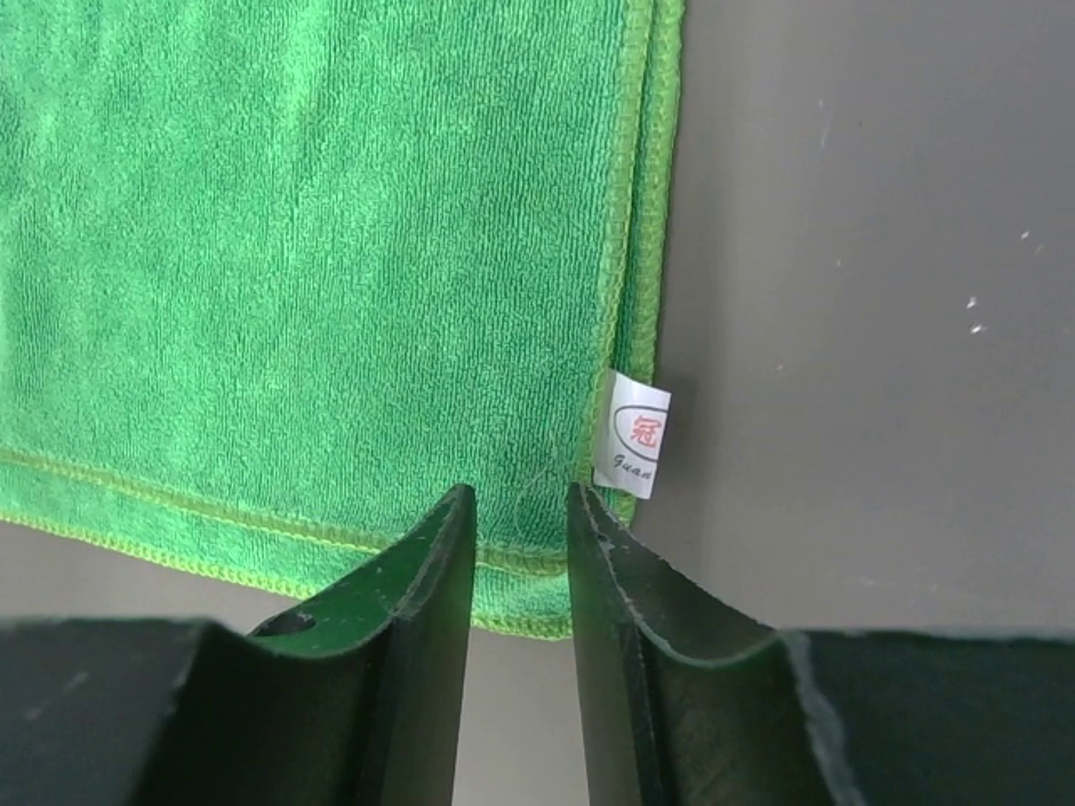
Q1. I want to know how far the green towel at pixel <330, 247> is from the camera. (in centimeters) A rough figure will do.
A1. Roughly 17 centimeters

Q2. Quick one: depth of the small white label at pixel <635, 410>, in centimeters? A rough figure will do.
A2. Roughly 15 centimeters

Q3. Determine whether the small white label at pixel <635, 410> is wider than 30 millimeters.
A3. No

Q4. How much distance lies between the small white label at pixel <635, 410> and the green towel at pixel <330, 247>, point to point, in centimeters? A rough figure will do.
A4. Roughly 9 centimeters

